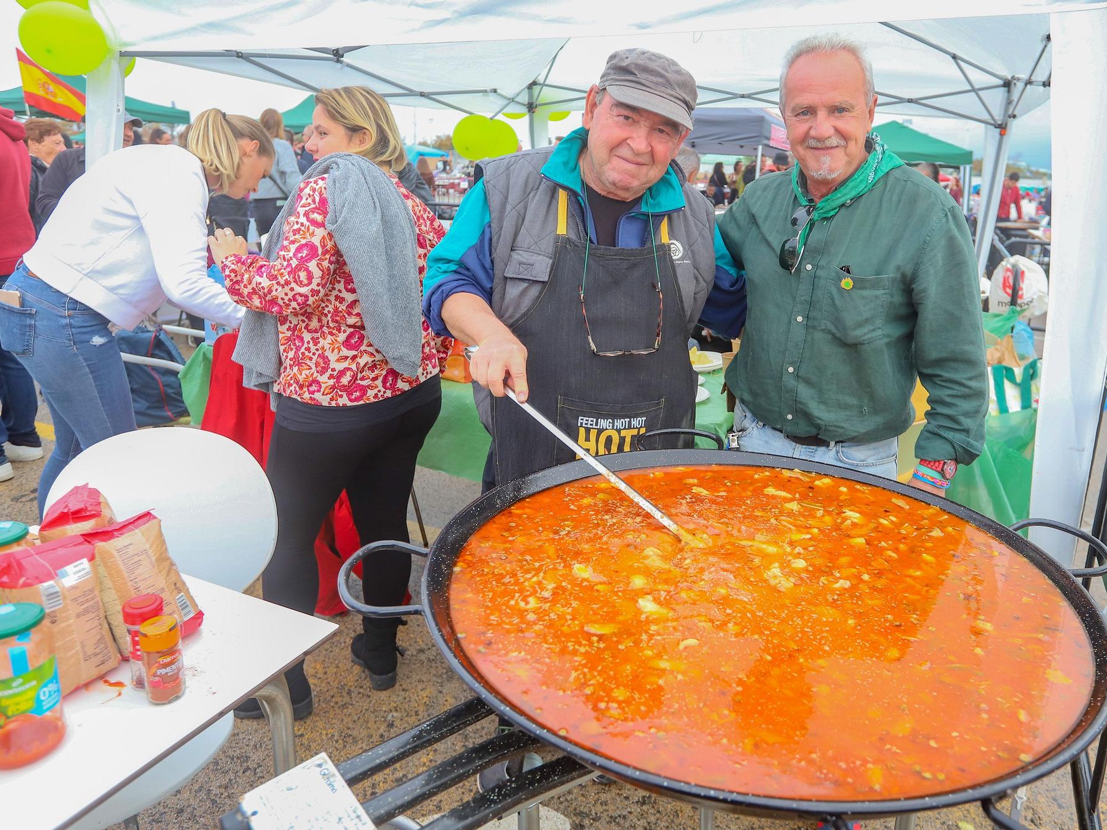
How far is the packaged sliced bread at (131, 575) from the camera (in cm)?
142.3
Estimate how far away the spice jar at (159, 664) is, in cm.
132.5
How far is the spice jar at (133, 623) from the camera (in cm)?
134.9
